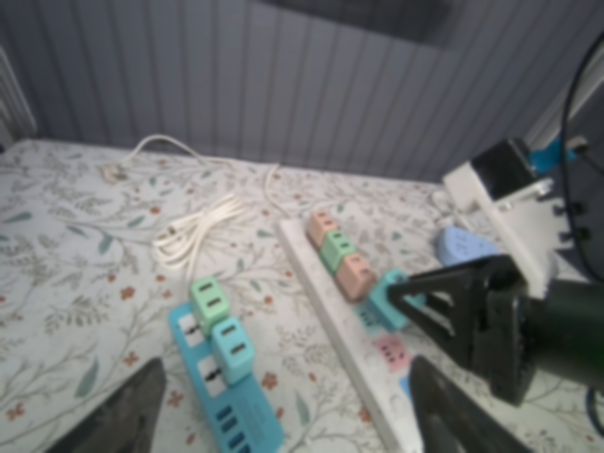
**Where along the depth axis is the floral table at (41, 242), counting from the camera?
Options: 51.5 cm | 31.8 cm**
31.8 cm

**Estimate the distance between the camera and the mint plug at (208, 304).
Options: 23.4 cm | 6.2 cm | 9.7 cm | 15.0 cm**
23.4 cm

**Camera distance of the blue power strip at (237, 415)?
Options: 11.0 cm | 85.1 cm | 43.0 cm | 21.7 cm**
21.7 cm

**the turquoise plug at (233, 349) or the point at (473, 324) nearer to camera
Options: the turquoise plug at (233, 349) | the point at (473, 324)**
the point at (473, 324)

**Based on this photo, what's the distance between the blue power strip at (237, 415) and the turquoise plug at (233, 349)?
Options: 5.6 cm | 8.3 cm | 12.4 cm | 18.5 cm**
5.6 cm

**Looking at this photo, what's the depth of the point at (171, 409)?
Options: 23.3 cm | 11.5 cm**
23.3 cm

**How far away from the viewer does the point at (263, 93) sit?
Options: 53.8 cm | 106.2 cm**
53.8 cm

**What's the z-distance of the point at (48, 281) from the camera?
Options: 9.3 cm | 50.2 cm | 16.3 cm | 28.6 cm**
28.6 cm

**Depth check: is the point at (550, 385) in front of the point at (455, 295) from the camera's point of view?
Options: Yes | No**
No

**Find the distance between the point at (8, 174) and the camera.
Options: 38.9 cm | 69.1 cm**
38.9 cm

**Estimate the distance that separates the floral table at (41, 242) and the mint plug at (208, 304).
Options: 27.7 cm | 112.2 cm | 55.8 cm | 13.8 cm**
27.7 cm

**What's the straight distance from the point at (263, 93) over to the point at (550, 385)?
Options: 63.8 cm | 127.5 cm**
63.8 cm

